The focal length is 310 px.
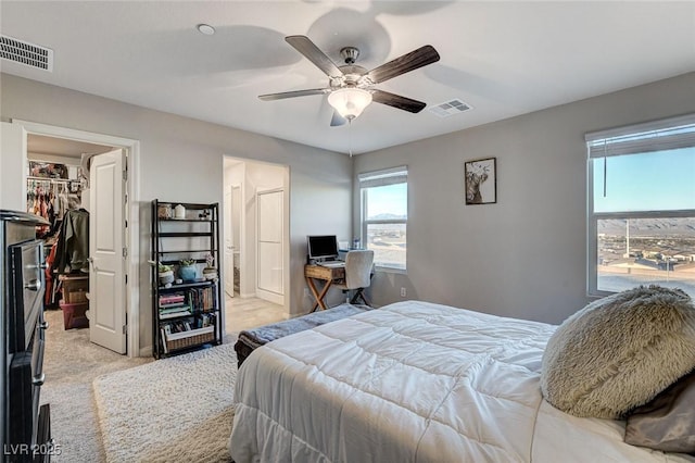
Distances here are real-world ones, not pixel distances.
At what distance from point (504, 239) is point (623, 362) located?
2747 mm

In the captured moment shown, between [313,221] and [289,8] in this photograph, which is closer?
[289,8]

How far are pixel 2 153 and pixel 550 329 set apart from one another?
405cm

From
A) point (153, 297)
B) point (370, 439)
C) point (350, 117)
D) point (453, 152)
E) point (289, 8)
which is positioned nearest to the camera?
point (370, 439)

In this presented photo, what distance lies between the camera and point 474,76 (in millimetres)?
2525

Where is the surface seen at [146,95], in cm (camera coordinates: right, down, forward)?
(-184, -124, 286)

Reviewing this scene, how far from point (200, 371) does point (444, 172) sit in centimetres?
350

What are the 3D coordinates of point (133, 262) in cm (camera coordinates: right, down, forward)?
(-213, 31, 311)

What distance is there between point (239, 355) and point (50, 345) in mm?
2725

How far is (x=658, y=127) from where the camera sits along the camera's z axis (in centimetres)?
259

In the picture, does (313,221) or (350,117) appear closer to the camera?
(350,117)

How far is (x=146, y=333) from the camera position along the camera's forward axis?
317cm

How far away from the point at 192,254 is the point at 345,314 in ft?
6.72

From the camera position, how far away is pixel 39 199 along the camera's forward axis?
4.97m

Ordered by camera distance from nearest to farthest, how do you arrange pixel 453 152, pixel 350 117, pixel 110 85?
pixel 350 117 < pixel 110 85 < pixel 453 152

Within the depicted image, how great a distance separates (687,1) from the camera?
1.72 m

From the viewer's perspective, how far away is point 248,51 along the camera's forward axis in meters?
2.17

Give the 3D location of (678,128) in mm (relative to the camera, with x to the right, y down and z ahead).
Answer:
(2697, -837, 2555)

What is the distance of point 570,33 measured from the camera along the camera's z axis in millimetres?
1979

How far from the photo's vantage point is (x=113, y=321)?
3219 mm

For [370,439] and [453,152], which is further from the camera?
[453,152]

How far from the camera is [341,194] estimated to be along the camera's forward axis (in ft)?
16.6

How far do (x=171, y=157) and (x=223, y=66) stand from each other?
141 centimetres
